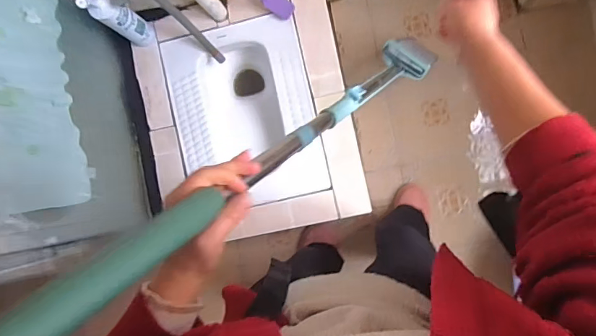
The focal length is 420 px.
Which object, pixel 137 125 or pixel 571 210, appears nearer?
pixel 571 210

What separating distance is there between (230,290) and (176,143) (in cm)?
83.6

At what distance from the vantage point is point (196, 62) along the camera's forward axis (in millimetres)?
1336

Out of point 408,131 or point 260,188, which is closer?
point 260,188

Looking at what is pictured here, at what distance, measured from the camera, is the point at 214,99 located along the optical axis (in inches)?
54.46

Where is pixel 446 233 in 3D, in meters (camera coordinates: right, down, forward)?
(0.475, 0.209, 1.335)

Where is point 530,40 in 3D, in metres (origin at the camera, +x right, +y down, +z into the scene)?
(0.756, -0.413, 1.334)

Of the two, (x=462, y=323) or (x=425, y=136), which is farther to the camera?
(x=425, y=136)

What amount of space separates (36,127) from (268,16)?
68.1 cm

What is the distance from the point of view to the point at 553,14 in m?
1.263

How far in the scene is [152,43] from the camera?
1315 millimetres

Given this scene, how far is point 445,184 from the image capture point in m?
1.385

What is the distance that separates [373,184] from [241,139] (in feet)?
1.538

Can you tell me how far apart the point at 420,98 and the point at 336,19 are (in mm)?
394

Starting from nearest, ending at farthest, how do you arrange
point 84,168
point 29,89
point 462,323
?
point 462,323 < point 29,89 < point 84,168

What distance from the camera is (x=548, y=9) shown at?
49.56 inches

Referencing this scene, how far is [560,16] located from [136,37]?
1.278 metres

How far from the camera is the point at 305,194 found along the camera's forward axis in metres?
1.241

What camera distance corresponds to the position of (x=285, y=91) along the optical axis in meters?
1.282

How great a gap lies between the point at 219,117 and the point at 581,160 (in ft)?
3.806

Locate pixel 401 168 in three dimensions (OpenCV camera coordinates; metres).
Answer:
(0.346, 0.002, 1.401)

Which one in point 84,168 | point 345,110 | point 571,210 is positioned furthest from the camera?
point 84,168

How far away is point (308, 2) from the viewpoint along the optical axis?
123.1 cm
